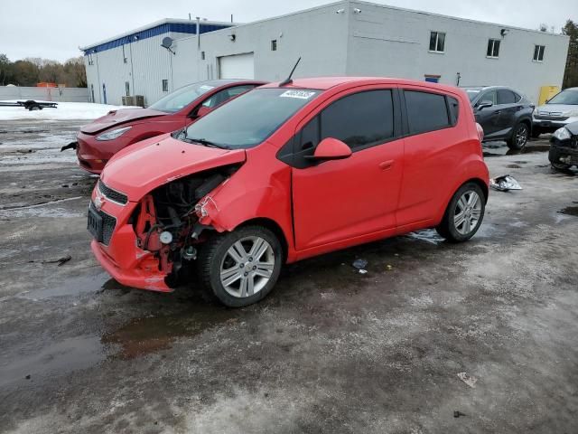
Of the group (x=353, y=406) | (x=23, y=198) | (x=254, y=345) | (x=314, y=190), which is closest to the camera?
(x=353, y=406)

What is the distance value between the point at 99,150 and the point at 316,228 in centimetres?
429

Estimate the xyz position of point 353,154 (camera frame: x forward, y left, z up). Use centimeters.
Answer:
(400, -57, 56)

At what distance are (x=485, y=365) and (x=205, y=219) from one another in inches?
85.4

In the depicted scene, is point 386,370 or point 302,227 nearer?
point 386,370

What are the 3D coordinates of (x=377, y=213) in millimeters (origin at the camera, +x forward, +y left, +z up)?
(4301, -838, 30)

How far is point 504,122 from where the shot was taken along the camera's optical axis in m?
12.9

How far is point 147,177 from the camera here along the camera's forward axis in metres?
3.41

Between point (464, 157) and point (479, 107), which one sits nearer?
point (464, 157)

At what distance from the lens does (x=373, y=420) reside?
2.48 meters

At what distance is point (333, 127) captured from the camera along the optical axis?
3.94m

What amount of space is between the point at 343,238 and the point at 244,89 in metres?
4.58

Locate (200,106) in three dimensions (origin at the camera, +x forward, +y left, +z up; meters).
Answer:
(7.38, 1.45, 1.81)

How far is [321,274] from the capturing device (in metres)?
4.38

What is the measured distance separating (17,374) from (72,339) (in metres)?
0.44

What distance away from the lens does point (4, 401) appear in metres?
2.59

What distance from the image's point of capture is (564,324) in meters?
3.54

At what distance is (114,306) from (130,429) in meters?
1.48

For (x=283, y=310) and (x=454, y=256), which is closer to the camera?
(x=283, y=310)

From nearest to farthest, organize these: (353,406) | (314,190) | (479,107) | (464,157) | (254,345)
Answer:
(353,406), (254,345), (314,190), (464,157), (479,107)

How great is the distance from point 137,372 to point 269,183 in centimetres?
164

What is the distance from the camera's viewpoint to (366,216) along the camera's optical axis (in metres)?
4.22

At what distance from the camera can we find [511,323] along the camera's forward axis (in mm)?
3547
